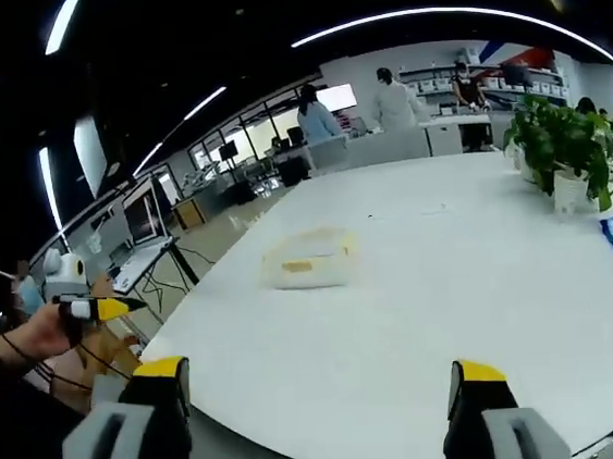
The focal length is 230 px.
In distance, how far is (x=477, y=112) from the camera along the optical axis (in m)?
2.696

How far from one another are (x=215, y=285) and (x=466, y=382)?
0.652 metres

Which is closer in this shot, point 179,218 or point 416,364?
point 416,364

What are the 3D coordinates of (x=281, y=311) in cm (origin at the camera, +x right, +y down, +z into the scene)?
(-4.9, 15.7, 41.9)

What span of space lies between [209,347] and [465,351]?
449mm

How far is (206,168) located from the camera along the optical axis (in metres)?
5.210

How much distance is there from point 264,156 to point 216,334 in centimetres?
548.1

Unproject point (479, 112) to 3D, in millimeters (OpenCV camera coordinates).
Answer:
(2862, -2098, 2683)

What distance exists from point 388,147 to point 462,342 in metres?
1.073

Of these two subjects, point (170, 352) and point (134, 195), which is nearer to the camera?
point (170, 352)

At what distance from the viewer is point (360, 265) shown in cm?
45.8

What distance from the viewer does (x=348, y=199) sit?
32.04 inches

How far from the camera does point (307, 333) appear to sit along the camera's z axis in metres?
0.349

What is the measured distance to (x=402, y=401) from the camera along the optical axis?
19.2 cm

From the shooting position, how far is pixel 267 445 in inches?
7.41

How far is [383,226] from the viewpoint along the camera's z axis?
0.558m

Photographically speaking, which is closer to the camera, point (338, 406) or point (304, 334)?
point (338, 406)

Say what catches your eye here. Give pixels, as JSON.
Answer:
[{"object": "potted plant", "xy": [561, 147]}]
